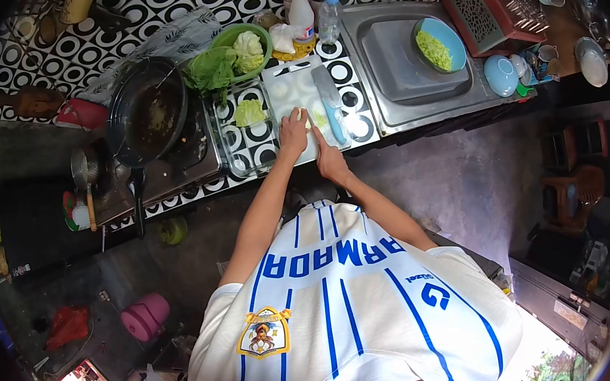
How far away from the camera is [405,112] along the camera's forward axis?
666 millimetres

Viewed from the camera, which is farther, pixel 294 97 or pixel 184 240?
pixel 184 240

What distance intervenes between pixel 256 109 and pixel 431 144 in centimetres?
140.9

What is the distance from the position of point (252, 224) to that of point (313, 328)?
0.852 feet

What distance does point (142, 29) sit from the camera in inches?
15.21

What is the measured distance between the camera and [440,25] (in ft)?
1.609

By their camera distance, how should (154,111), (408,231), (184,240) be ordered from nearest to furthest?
(408,231)
(154,111)
(184,240)

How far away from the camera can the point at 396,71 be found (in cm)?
59.9

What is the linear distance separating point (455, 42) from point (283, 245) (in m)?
0.817

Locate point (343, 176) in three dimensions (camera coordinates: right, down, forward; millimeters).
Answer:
(96, -34, 552)

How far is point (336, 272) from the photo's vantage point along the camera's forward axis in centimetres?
29.5

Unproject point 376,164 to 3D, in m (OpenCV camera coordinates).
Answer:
(0.496, -0.180, 1.506)

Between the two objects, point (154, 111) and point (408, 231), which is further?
point (154, 111)

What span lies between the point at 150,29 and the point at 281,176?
1.968 feet

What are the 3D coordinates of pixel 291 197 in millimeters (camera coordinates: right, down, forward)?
(-87, 48, 1481)

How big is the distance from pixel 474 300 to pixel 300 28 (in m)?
0.700

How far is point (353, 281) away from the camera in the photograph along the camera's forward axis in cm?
27.6

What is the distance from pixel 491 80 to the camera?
0.603 metres

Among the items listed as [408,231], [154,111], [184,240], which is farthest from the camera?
[184,240]

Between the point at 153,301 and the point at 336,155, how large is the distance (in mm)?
1923

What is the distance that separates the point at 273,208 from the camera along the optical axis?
473mm

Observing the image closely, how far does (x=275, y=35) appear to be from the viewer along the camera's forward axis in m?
0.553
